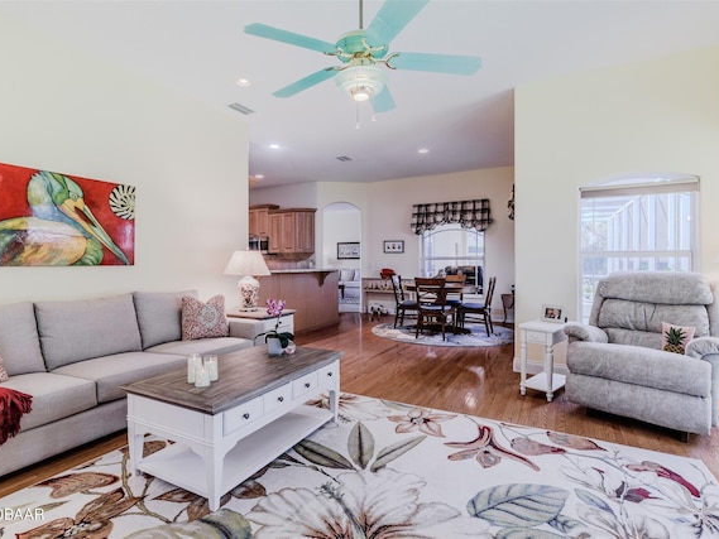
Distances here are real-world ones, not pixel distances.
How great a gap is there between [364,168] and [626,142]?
439 cm

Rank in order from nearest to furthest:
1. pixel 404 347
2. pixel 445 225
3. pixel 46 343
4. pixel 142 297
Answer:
pixel 46 343
pixel 142 297
pixel 404 347
pixel 445 225

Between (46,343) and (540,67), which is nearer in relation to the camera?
(46,343)

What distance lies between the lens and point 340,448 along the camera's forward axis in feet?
7.89

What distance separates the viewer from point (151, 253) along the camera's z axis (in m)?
3.66

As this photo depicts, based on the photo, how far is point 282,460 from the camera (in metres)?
2.25

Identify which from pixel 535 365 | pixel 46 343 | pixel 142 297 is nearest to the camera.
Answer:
pixel 46 343

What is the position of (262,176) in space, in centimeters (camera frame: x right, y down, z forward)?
(-202, -194, 777)

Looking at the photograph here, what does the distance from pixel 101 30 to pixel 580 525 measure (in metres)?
4.34

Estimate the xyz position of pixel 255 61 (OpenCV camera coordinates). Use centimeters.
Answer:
(-91, -183, 329)

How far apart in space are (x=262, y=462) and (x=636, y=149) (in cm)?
407

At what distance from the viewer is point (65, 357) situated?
2619mm

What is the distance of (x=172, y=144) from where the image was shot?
12.6 feet

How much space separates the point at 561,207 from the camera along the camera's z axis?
12.7ft

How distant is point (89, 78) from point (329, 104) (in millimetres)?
2232

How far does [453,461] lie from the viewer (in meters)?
2.27

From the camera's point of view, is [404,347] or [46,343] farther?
[404,347]

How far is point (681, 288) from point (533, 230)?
131 cm

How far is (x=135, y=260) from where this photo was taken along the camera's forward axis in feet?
11.5

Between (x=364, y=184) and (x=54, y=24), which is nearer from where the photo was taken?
(x=54, y=24)

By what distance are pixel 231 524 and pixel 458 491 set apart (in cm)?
112

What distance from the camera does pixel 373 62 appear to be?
2107 millimetres

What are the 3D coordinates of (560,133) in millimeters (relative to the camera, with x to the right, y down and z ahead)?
(2008, -1369, 3872)
